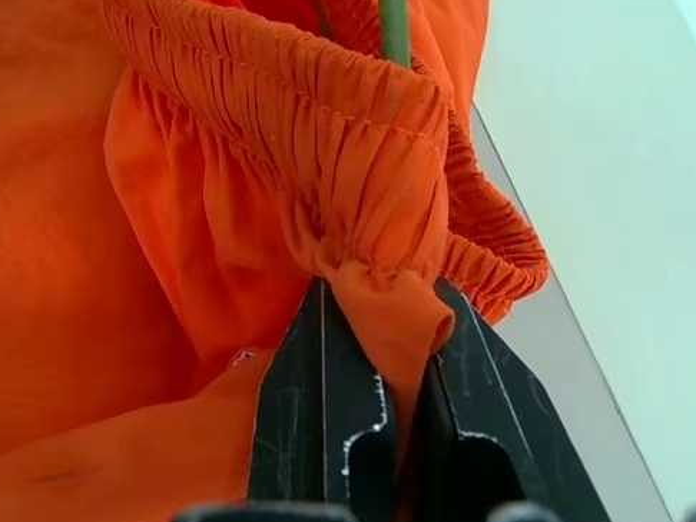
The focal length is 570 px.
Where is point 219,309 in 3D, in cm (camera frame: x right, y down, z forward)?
(-2.7, 1.0, 12.0)

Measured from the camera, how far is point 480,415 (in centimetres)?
6.2

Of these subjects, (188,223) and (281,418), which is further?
(188,223)

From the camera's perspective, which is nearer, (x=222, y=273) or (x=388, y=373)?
(x=388, y=373)

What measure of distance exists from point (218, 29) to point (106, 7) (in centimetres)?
3.6

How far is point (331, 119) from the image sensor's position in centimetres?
7.1

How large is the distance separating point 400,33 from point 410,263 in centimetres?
3.3

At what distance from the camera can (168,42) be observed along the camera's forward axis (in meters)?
0.095

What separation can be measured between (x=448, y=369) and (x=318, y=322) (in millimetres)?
16

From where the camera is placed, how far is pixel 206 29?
0.085 metres

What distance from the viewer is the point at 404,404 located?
0.065 meters

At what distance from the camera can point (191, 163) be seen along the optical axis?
0.117m

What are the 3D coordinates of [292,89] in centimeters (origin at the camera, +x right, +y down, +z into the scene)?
(-0.7, -2.3, 7.5)

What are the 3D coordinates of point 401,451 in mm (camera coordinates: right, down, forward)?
(6, 22, 65)

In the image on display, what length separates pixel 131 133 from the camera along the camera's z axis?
0.407 feet

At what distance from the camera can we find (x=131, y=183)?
12.7 cm

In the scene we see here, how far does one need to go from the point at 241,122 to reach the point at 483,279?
0.165ft

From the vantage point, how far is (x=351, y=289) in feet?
0.222

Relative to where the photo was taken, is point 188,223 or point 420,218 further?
point 188,223
